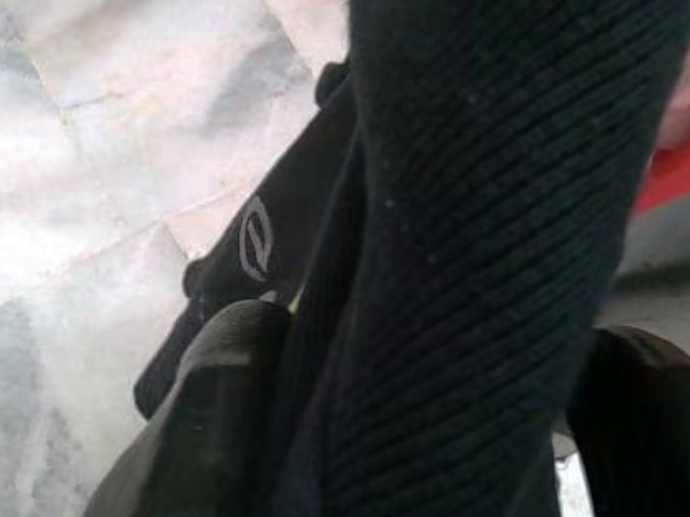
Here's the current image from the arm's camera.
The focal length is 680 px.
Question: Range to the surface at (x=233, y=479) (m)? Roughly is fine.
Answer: Roughly 0.06m

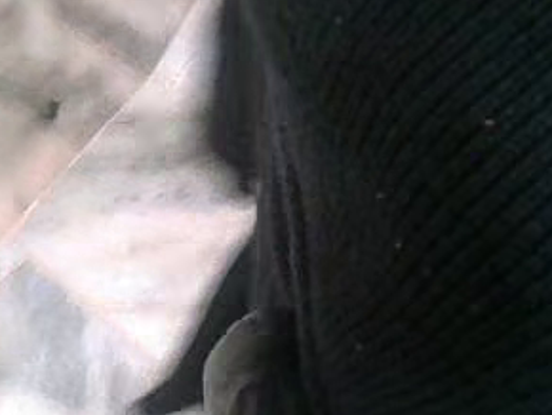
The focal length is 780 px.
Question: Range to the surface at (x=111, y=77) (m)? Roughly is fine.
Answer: Roughly 1.07m

